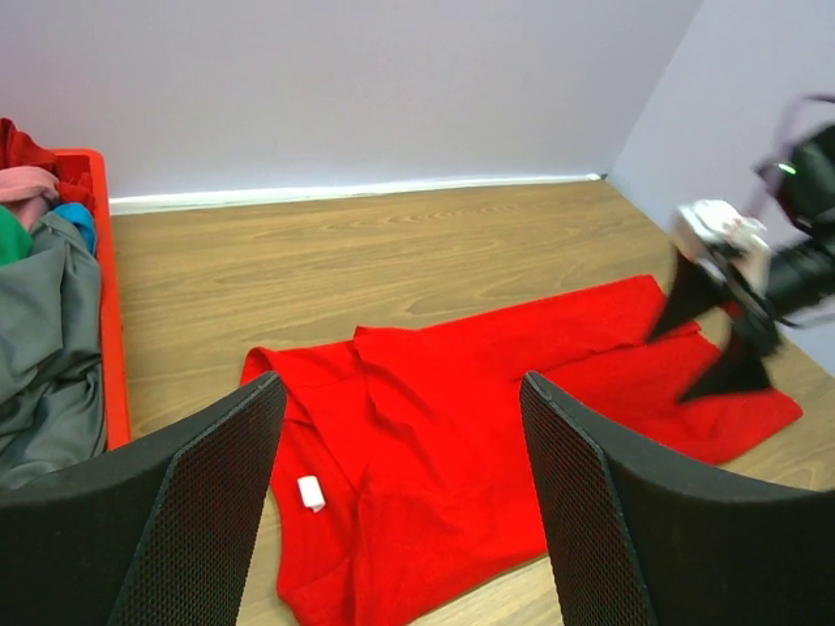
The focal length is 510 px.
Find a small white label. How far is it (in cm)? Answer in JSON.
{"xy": [308, 483], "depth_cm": 42.2}
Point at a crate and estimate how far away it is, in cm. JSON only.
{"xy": [76, 162], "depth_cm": 54.5}
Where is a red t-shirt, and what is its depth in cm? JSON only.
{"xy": [405, 417], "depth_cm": 49.0}
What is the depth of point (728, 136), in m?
0.813
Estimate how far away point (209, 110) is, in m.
0.605
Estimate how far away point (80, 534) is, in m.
0.062
